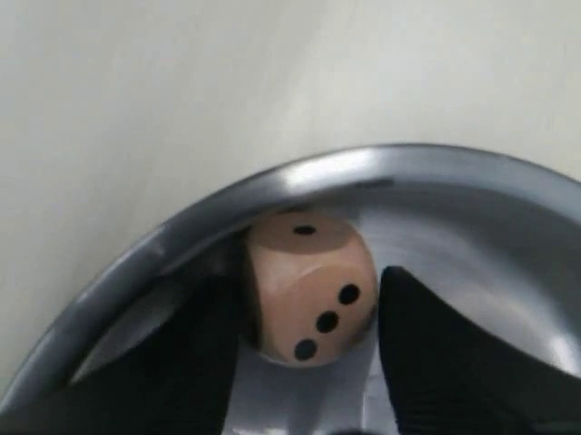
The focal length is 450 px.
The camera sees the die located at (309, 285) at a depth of 9.9 cm.
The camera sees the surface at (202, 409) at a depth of 6.2 cm.
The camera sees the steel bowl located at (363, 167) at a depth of 10.0 cm.
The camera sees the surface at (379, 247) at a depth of 13.2 cm.
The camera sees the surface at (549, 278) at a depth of 12.9 cm.
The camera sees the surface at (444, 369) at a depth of 7.1 cm.
